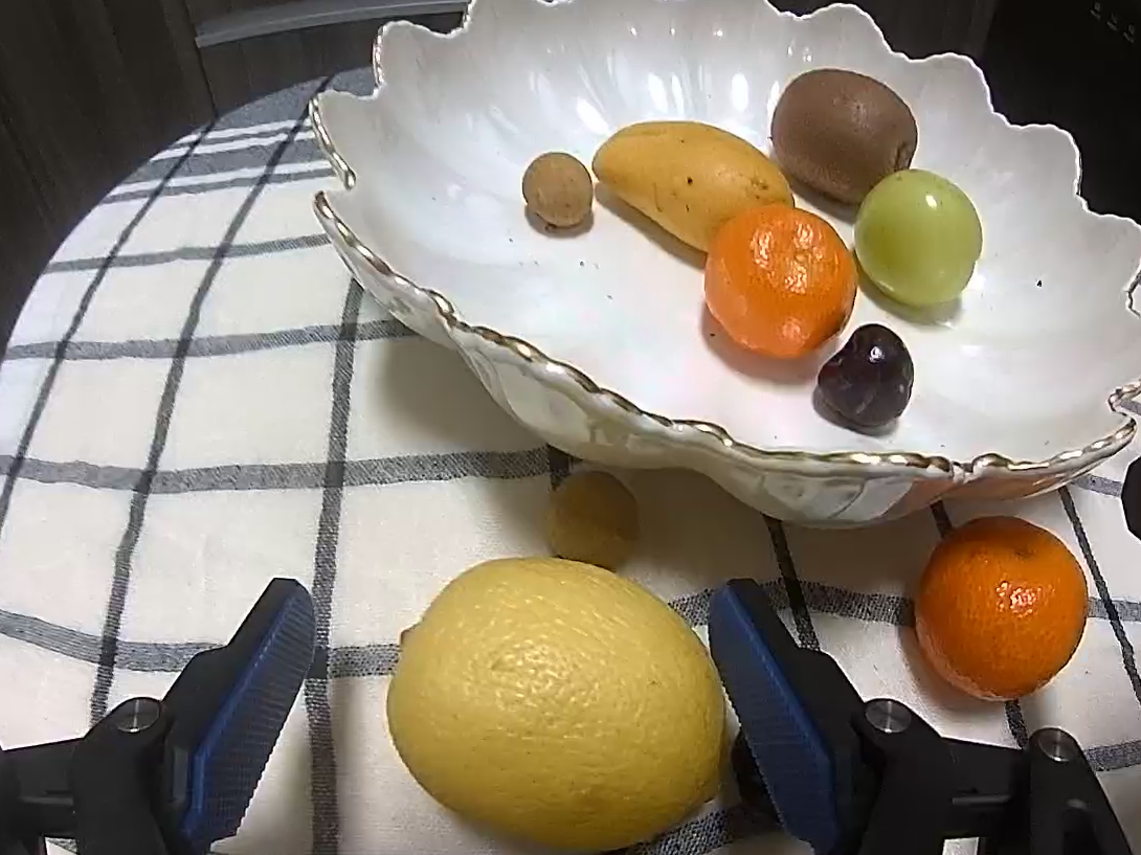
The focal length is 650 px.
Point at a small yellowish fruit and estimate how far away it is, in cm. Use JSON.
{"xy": [595, 517], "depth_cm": 15.0}
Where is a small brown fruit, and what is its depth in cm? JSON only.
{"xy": [558, 190], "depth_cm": 21.3}
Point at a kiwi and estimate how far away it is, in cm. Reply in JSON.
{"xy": [844, 133], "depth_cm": 20.6}
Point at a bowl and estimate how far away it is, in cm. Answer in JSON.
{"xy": [477, 54], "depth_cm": 23.8}
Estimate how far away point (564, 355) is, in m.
0.186
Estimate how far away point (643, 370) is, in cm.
18.5
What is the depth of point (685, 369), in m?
0.185
